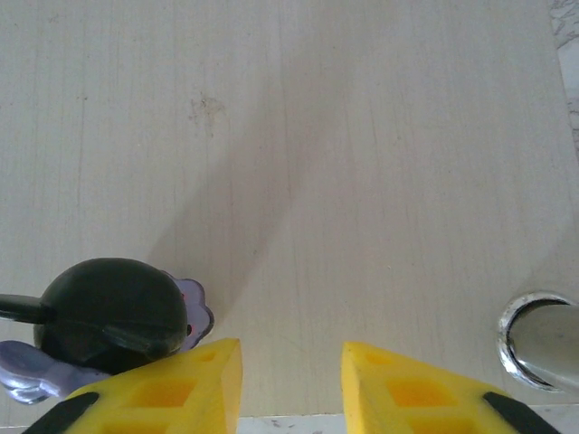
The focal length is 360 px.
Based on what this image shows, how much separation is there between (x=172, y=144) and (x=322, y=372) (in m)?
0.097

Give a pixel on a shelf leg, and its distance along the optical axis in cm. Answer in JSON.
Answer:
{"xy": [540, 339], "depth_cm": 10.2}

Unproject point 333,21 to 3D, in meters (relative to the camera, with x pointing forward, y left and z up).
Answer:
(0.135, -0.017, 0.076)

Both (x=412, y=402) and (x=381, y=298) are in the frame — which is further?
(x=381, y=298)

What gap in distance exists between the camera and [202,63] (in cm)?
13.7

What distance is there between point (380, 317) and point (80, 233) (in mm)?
111

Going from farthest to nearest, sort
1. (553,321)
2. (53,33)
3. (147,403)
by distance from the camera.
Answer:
(53,33) > (553,321) > (147,403)

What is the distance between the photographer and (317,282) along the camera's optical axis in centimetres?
12.1

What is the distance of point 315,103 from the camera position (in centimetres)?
13.1

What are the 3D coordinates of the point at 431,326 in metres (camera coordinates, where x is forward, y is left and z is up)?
(0.117, -0.047, -0.035)

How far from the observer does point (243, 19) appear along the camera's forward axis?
138 mm

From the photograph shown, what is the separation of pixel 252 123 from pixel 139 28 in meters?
0.063

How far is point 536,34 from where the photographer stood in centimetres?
12.9

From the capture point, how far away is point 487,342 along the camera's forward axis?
11.5 centimetres

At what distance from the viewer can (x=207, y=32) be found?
13.9 centimetres

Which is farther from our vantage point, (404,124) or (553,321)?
(404,124)

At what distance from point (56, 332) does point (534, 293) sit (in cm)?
13.5

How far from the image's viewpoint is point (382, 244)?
122 mm
